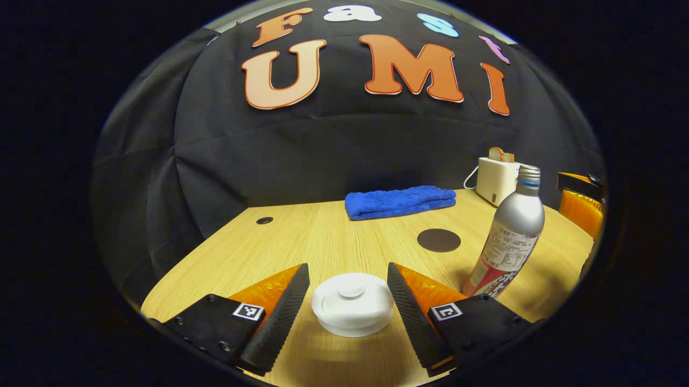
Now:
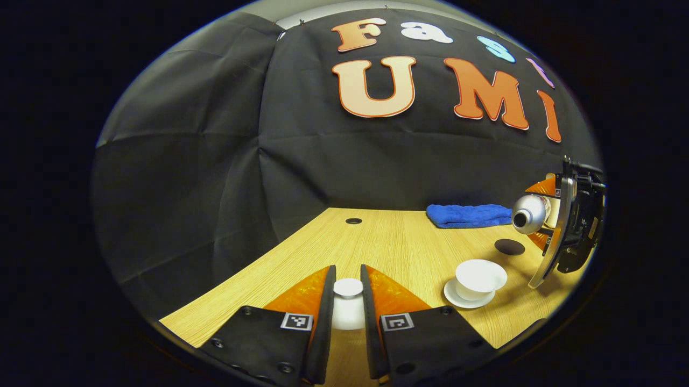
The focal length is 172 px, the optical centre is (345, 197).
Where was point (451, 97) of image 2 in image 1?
[363, 74]
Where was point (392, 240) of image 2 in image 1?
[292, 240]
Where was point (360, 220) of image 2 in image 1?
[272, 219]
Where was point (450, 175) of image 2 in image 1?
[367, 159]
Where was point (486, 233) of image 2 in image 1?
[410, 222]
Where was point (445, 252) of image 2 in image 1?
[350, 252]
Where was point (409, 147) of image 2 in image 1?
[314, 134]
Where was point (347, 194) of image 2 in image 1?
[259, 192]
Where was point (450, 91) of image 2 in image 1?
[362, 68]
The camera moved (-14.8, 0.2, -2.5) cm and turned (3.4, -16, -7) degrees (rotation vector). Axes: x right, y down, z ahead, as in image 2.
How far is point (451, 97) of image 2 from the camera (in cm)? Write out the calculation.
Match in image 1: (363, 74)
Lens distortion: too large to triangulate
Depth by eye ≈ 42.2 cm
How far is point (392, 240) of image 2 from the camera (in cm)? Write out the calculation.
Match in image 1: (292, 240)
Lens distortion: too large to triangulate
Depth by eye ≈ 41.1 cm
